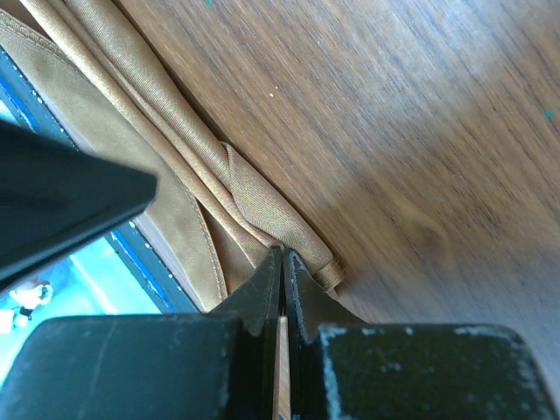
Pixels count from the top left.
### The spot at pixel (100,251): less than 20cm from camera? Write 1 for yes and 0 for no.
0

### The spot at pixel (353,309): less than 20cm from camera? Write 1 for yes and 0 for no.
1

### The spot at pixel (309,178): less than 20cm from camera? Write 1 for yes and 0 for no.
1

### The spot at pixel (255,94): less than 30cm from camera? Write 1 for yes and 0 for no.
1

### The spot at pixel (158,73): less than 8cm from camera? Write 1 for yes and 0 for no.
0

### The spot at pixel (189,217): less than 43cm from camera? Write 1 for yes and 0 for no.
1

